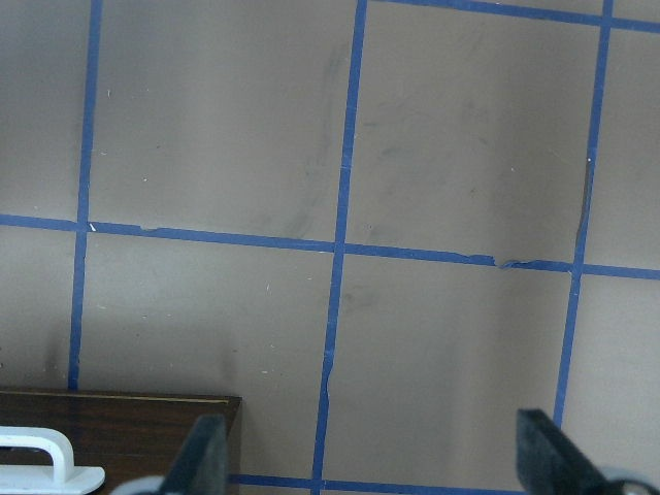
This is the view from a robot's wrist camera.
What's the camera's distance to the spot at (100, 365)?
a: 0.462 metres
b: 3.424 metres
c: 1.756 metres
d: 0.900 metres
a
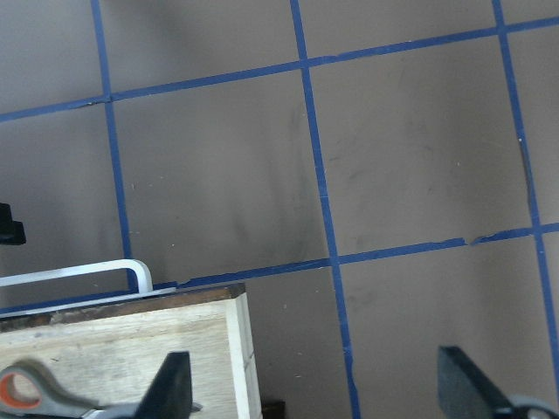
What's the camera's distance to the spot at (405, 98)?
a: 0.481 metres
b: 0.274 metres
a
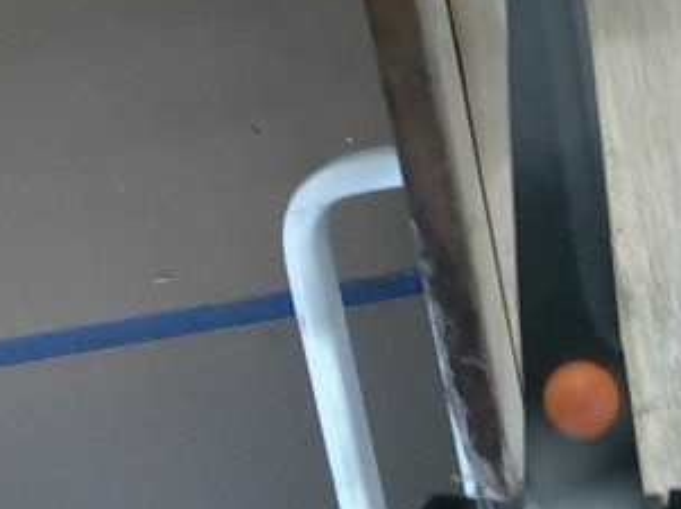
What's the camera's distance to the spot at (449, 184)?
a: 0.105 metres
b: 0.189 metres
b
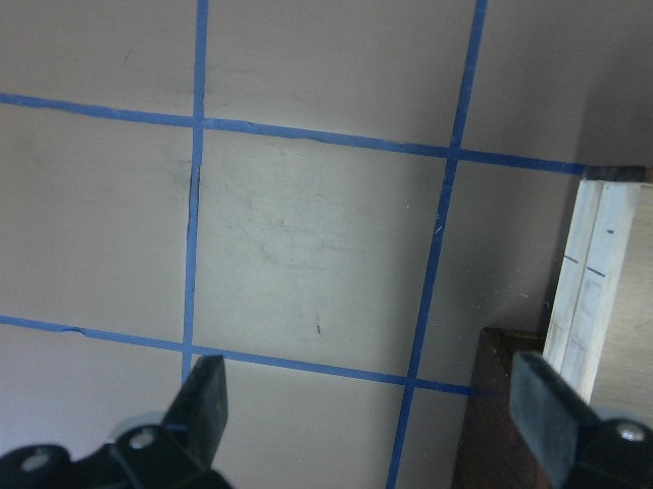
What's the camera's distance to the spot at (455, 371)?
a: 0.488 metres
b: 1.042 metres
a
